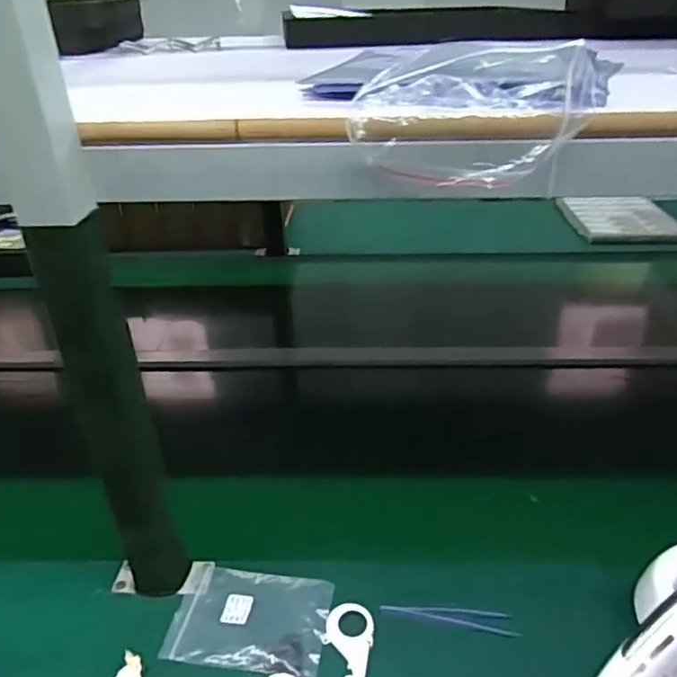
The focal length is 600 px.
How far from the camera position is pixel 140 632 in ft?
1.89

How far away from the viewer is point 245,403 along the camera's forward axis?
1397mm

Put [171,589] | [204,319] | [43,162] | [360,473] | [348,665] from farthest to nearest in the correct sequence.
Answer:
[204,319] → [360,473] → [171,589] → [348,665] → [43,162]

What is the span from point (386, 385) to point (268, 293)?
378 millimetres

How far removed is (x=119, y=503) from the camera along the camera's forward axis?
0.55m

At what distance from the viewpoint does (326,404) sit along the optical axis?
1420 mm

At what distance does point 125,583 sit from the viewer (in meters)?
0.63

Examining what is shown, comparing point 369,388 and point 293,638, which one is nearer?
point 293,638

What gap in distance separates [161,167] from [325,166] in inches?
4.79

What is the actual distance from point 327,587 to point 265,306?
38.73 inches

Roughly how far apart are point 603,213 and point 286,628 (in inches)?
56.44

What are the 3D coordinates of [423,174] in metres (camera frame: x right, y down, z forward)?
(0.060, -0.116, 0.423)

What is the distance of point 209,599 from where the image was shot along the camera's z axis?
603 mm

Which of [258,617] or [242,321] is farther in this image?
[242,321]

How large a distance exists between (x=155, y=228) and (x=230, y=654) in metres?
1.20

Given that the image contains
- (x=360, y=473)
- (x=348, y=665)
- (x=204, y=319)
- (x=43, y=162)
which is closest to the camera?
(x=43, y=162)

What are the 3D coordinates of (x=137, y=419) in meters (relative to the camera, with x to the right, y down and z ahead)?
(-0.179, 0.072, 0.531)

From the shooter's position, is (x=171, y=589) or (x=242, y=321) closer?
(x=171, y=589)

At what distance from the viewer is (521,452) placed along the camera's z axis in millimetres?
1296

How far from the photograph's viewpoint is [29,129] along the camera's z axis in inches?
15.07

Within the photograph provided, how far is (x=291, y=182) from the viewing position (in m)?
0.45

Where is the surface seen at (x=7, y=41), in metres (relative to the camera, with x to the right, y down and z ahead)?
(-0.195, -0.175, 0.357)

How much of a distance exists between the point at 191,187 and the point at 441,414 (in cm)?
100.9
